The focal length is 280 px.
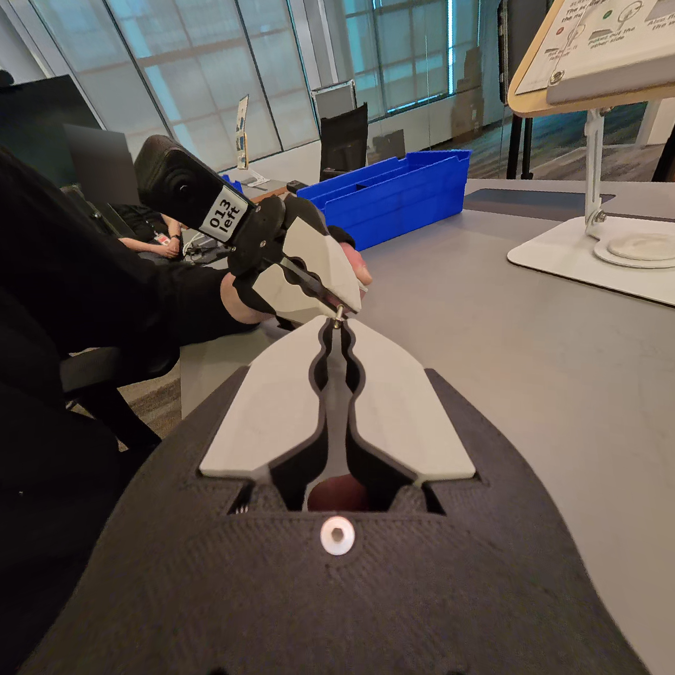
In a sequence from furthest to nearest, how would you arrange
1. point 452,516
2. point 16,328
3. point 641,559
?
point 16,328 → point 641,559 → point 452,516

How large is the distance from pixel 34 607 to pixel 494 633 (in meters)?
0.25

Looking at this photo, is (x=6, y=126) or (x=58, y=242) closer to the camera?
(x=58, y=242)

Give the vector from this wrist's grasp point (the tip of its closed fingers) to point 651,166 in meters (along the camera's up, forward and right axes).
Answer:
(1.450, 2.274, 2.685)

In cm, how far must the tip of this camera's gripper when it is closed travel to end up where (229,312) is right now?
26.0

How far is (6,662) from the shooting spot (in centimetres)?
14.1

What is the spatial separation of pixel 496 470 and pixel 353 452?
0.110 feet

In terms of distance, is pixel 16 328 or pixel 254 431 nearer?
pixel 254 431

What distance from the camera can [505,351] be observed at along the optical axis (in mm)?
256

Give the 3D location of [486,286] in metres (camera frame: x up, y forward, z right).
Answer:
(0.061, 0.342, 0.179)

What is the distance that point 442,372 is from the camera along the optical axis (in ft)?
0.84

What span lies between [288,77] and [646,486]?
232.76 inches

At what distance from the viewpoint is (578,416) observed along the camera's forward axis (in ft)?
0.64

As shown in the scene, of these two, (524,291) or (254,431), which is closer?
(254,431)

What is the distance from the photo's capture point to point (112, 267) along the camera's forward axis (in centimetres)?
32.7

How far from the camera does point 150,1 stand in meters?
3.43

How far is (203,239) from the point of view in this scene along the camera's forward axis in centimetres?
122.0

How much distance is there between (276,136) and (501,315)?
5.55 m

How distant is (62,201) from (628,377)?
53.3 cm

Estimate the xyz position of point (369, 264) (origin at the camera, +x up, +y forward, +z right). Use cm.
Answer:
(12.1, 47.3, 5.4)

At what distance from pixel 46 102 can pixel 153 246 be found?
2.35 metres

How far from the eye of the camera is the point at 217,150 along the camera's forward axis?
437.0cm

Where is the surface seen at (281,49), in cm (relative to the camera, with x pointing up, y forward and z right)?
(423.4, 415.6, -82.3)

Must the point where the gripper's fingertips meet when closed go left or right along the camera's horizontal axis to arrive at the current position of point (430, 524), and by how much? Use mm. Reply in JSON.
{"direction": "right", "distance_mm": 16}

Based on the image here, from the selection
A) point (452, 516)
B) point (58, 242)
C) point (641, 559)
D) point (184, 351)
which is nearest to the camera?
point (452, 516)

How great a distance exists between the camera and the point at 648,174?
2298 mm

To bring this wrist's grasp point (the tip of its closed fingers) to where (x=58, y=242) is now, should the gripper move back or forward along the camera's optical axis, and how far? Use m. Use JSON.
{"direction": "forward", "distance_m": 0.138}
